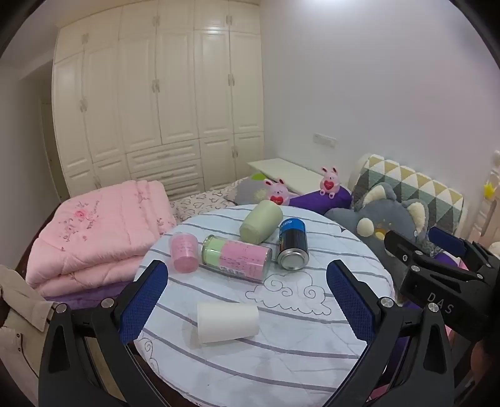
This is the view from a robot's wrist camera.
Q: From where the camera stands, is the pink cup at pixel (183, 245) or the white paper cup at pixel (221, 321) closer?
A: The white paper cup
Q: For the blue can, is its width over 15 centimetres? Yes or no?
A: No
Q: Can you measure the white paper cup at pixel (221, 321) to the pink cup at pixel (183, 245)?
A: 19.6 centimetres
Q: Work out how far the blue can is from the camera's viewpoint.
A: 36.0 centimetres
